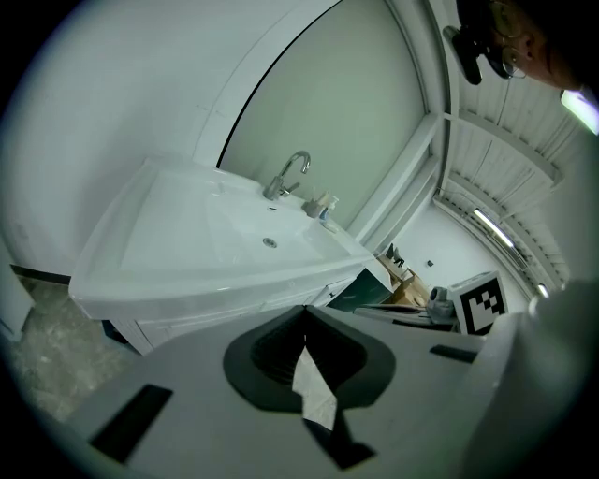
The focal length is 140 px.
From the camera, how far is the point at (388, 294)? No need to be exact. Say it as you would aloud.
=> Ninety-six centimetres
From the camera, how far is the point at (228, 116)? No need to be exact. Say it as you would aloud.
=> Thirty-eight centimetres
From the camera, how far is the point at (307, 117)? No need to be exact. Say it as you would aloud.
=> Sixty-five centimetres
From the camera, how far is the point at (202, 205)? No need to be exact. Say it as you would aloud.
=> Forty centimetres
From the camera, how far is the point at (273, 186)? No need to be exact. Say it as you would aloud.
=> Sixty-one centimetres
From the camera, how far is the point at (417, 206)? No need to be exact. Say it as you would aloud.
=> Two hundred sixty-two centimetres
